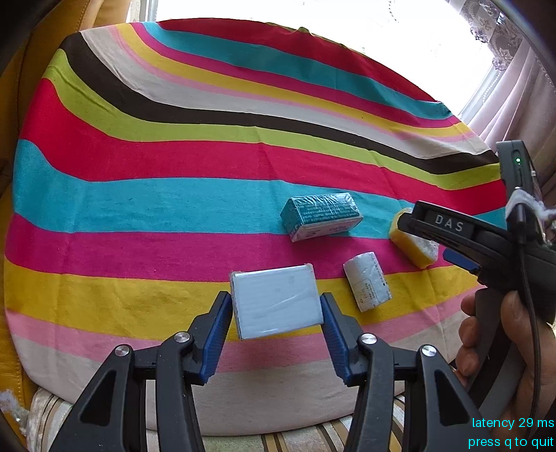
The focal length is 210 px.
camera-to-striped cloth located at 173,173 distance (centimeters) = 19
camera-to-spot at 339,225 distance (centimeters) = 18
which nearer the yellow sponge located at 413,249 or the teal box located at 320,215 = teal box
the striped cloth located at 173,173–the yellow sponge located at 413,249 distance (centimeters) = 26
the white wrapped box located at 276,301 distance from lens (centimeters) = 10
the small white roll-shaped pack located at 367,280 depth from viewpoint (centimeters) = 16
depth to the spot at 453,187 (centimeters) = 35
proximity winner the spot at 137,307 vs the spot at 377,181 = spot at 137,307
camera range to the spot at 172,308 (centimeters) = 14
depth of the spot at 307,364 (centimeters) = 14
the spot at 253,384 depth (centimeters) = 12
